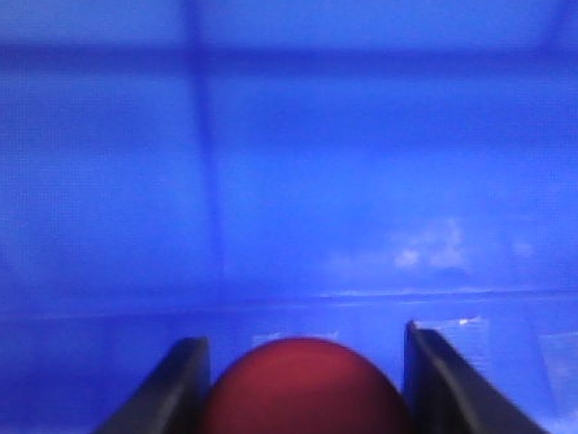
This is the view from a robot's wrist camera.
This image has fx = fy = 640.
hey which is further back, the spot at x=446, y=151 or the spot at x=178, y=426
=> the spot at x=446, y=151
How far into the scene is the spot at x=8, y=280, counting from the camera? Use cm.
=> 20.5 centimetres
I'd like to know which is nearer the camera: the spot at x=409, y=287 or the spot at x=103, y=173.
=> the spot at x=103, y=173
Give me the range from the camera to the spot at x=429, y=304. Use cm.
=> 24.1 centimetres
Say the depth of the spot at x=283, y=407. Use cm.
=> 10.1 centimetres
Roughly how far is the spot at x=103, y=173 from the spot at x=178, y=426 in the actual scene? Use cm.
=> 8.9 centimetres
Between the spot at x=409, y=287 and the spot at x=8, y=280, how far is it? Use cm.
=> 13.6 centimetres
